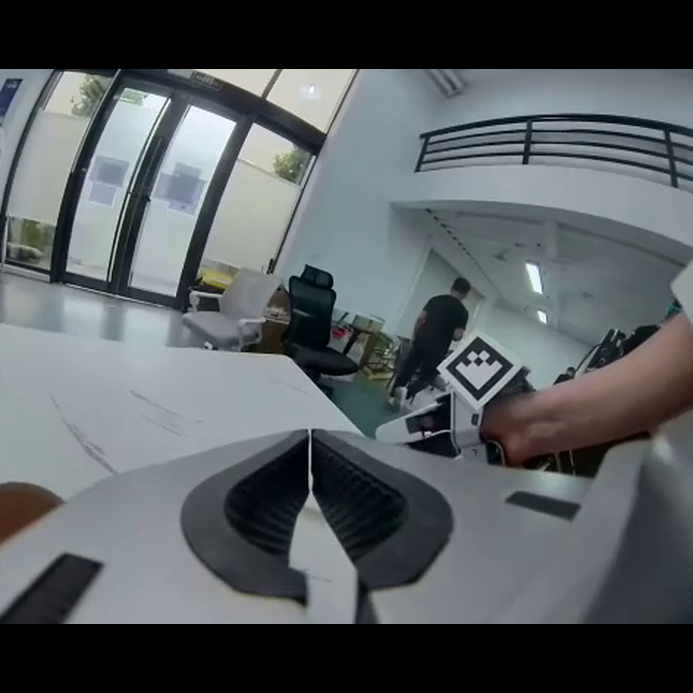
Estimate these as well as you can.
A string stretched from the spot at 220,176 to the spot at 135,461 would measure 9 feet.
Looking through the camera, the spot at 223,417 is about 1 foot away.
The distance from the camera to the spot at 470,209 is 7 feet.
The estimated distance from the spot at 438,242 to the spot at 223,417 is 14 feet.
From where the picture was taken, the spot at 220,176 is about 6 feet away.
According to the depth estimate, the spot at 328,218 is 8 feet from the camera.
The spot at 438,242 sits 12 feet from the camera.
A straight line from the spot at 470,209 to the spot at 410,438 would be 10 feet long.
